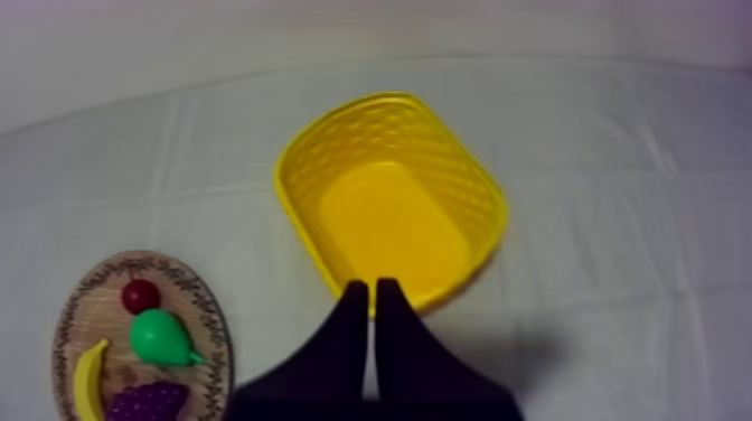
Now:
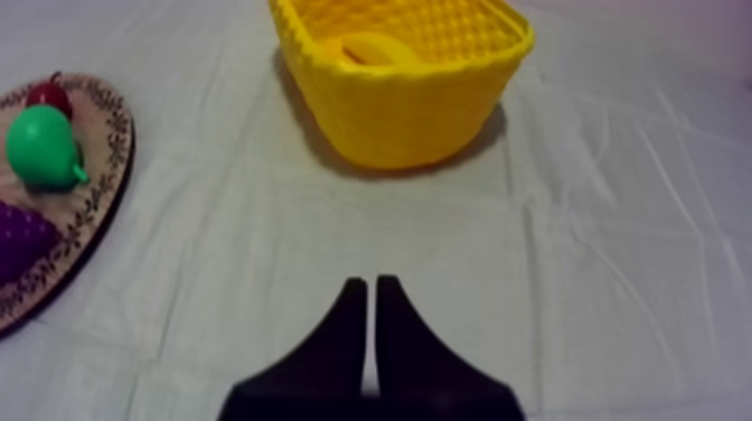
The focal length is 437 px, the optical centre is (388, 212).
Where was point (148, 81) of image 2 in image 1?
[206, 247]
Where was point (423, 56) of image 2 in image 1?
[425, 178]
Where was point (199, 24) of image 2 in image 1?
[224, 168]
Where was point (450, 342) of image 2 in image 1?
out of view
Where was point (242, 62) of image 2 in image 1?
[276, 214]
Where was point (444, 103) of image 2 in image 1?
[442, 293]
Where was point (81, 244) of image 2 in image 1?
[221, 408]
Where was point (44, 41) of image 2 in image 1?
[92, 202]
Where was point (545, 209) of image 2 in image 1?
[532, 314]
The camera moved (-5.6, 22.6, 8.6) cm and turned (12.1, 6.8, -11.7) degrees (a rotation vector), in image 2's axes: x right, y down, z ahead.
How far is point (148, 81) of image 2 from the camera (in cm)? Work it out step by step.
Same point in image 1: (206, 247)
Lens distortion: too large to triangulate
Depth: about 37.6 cm
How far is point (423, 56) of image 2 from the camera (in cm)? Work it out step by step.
Same point in image 1: (425, 178)
Lens distortion: too large to triangulate
Depth: about 41.6 cm
